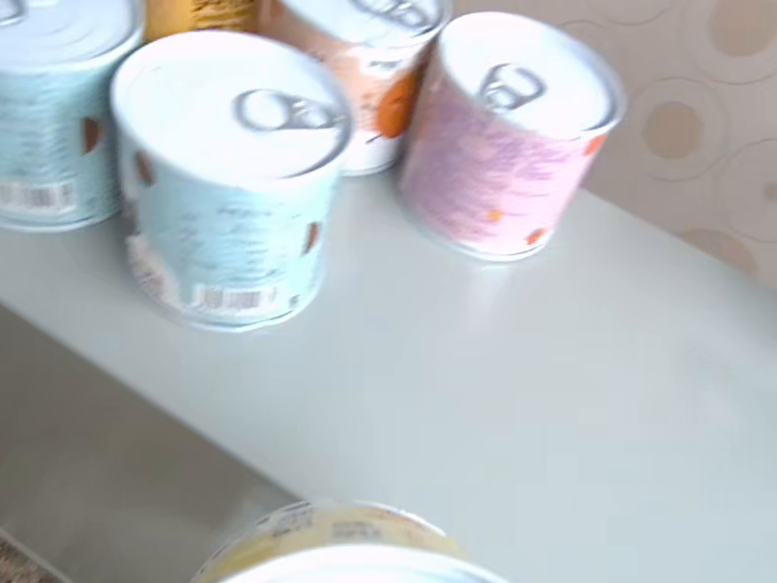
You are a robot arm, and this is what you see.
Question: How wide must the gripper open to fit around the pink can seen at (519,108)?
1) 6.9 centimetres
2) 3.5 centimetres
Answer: 1) 6.9 centimetres

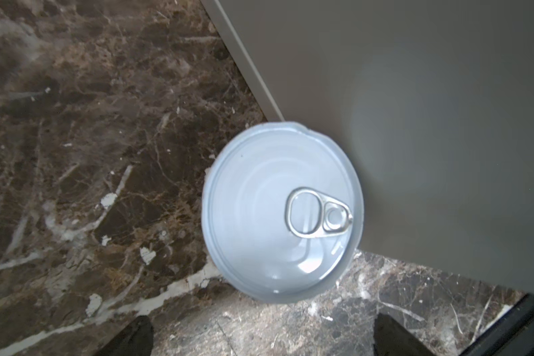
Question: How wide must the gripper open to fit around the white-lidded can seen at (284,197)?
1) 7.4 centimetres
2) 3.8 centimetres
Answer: 1) 7.4 centimetres

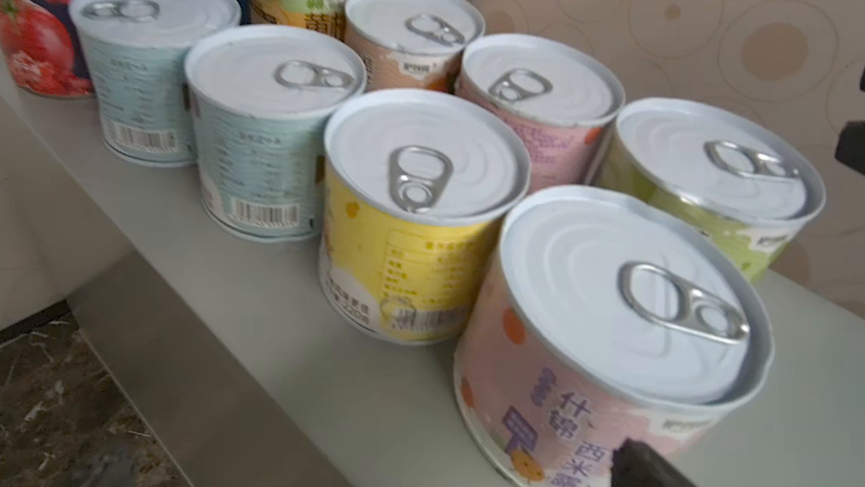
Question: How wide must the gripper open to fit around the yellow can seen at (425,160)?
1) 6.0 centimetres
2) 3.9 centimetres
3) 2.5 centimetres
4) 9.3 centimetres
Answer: 1) 6.0 centimetres

